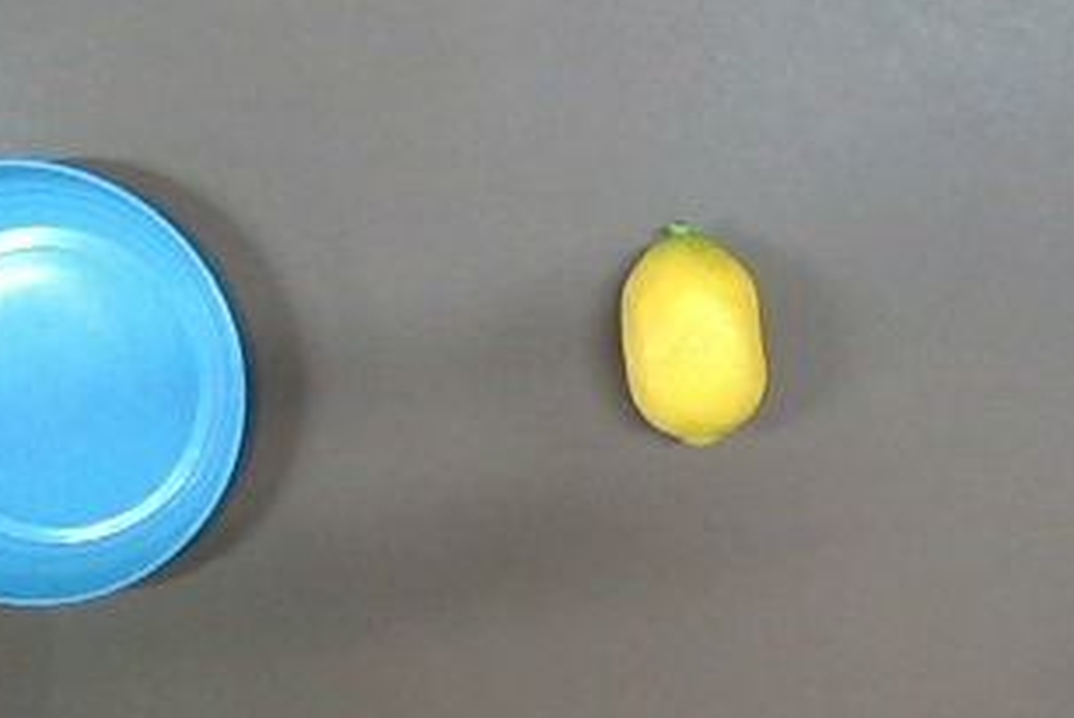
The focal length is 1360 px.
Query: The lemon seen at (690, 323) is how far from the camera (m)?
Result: 0.553m
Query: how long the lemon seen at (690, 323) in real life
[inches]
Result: 3.7in
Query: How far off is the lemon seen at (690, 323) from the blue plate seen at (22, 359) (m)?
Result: 0.313m
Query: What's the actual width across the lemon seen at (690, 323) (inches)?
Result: 2.3in
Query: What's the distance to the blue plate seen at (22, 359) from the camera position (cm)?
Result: 61.5cm
